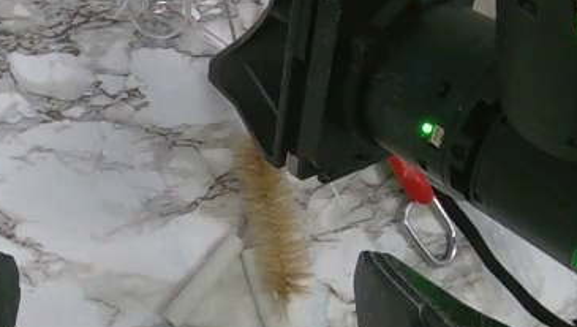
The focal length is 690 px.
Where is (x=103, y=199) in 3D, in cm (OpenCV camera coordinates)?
(-9.0, 1.8, 32.4)

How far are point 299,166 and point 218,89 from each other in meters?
0.08

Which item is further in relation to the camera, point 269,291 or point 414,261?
point 414,261

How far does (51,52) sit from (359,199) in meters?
0.19

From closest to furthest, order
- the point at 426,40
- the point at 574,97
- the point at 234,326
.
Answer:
the point at 574,97 < the point at 426,40 < the point at 234,326

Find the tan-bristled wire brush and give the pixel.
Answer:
[275,237]

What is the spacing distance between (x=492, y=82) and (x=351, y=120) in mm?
56

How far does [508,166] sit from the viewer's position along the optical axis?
202mm

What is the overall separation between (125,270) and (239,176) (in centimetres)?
7.8

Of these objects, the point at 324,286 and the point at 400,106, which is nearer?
the point at 400,106

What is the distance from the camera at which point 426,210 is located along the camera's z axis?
42.0cm

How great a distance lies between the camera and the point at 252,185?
1.189 feet

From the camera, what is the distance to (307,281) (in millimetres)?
373

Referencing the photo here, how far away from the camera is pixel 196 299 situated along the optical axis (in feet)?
1.09

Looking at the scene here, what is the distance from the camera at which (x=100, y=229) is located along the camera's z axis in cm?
32.1

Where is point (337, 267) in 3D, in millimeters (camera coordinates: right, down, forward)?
(26, 58, 384)

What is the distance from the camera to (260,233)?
0.36 meters

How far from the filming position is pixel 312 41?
238 mm
